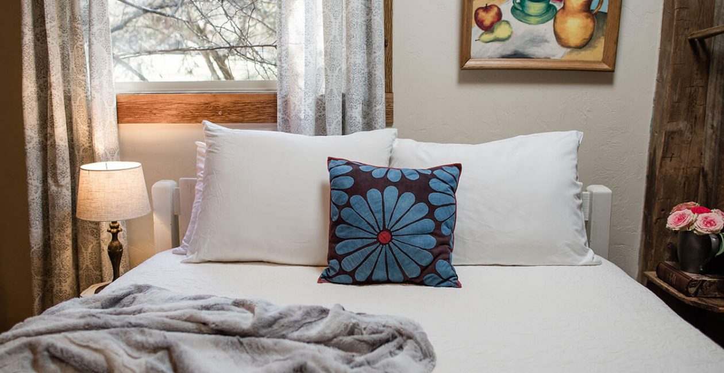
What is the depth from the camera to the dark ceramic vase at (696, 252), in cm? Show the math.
Opposite edges: (676, 244), (721, 244)
Real size parallel to the image plane ~ 14.8 cm
Apparent size = 721 - 676 = 45 px
Focal length ~ 510 px
Distance from the camera = focal length * real size / apparent size = 510 * 14.8 / 45 = 167.7 cm
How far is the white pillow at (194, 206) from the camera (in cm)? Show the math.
Opposite edges: (205, 142), (182, 255)
Real size parallel to the image plane ~ 39.0 cm
Apparent size = sqrt((205 - 182)**2 + (255 - 142)**2) = 115 px
Distance from the camera = focal length * real size / apparent size = 510 * 39.0 / 115 = 173.0 cm
